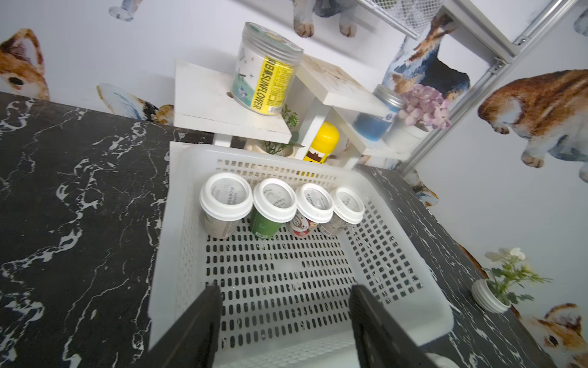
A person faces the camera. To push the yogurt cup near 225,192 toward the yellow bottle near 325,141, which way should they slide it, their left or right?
left
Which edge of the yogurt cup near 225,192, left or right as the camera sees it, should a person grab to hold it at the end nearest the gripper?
right
